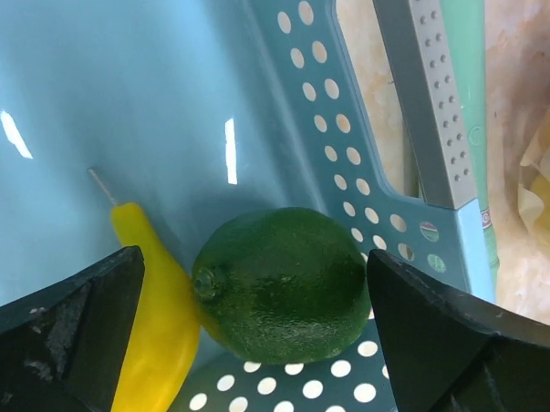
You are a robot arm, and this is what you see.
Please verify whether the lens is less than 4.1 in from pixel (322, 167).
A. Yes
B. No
B.
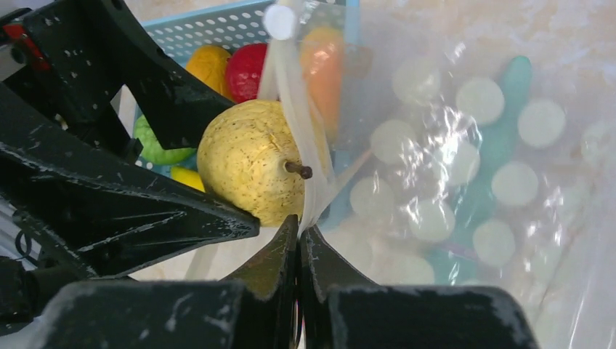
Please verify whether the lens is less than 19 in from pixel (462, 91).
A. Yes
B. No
A.
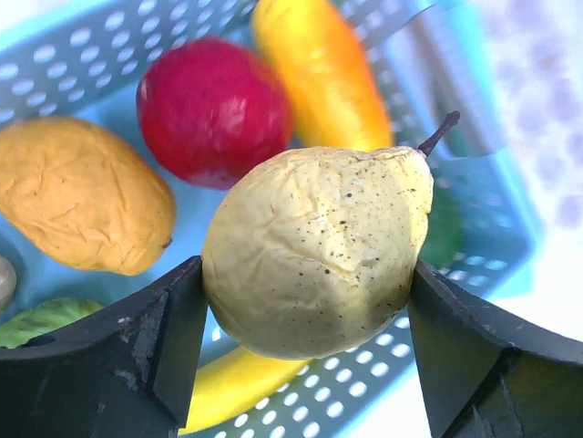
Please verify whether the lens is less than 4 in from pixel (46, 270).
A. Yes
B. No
B.
